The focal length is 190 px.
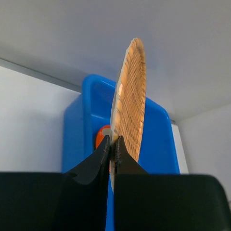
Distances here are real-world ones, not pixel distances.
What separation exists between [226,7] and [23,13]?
415 millimetres

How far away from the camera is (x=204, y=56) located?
543 mm

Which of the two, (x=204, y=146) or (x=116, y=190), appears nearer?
(x=116, y=190)

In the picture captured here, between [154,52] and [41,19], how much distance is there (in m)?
0.28

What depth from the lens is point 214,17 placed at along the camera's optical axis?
0.41 meters

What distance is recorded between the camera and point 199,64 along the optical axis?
57.7cm

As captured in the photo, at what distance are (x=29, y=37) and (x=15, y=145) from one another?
0.24 meters

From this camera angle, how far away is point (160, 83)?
670mm

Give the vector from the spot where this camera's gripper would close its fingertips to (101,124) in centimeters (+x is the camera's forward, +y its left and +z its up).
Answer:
(46.7, 4.4, -1.3)

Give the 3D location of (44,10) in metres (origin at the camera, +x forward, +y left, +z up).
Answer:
(0.368, 0.137, 0.202)

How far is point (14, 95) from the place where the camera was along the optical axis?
450 millimetres

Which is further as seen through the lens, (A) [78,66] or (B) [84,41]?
(A) [78,66]

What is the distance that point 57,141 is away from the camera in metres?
0.49

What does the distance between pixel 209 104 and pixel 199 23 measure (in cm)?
55.4

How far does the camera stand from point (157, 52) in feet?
1.67

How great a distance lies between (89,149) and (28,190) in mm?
344

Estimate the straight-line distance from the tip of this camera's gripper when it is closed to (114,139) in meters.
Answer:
0.02

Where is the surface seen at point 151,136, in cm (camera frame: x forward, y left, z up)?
(67.5, -12.9, -7.5)

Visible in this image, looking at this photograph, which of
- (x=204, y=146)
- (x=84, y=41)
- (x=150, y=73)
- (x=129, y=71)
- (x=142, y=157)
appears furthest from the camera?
(x=204, y=146)

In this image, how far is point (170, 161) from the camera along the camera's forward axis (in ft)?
1.98

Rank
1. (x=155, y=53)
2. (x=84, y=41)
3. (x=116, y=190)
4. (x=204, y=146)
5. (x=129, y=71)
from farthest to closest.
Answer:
(x=204, y=146) → (x=155, y=53) → (x=84, y=41) → (x=129, y=71) → (x=116, y=190)

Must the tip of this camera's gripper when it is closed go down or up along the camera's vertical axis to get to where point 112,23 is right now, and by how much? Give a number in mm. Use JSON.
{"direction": "up", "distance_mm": 216}

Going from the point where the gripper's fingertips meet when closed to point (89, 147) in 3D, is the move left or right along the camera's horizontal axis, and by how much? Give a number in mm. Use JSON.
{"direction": "left", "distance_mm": 49}

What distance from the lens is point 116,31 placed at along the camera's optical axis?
1.409 feet

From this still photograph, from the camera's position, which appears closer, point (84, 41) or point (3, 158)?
point (3, 158)

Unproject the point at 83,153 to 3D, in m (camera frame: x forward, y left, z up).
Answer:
(0.364, 0.062, -0.073)

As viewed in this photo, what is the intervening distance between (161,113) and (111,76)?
0.21 meters
